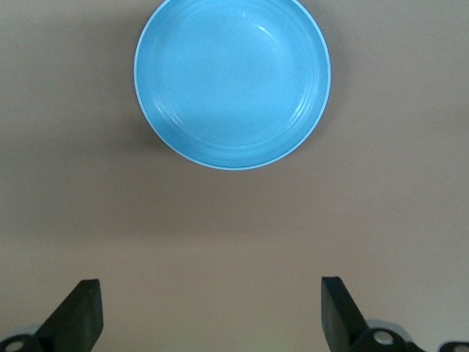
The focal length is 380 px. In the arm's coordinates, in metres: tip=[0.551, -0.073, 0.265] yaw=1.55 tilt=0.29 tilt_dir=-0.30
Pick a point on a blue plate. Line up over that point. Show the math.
Blue plate: pixel (231, 63)
Going straight down, the gripper lands at: (244, 107)
Error right in the picture ~ -0.013 m
Error up in the picture ~ 0.048 m
Picture right, in the arm's axes = (cos(yaw), sin(yaw)) = (cos(1.55), sin(1.55)) = (0.021, 1.000)
Picture up, in the arm's axes = (-sin(yaw), cos(yaw)) = (-1.000, 0.021)
Move = error right * picture right + error up * picture up = -0.013 * (0.021, 1.000) + 0.048 * (-1.000, 0.021) = (-0.048, -0.012) m
New position = tip + move = (0.551, -0.073) + (-0.048, -0.012) = (0.503, -0.085) m
Distance to move = sqrt((-0.048)**2 + (-0.012)**2) = 0.049 m
Lined up before the move (within 0.02 m)? 0.049 >= 0.02, so no
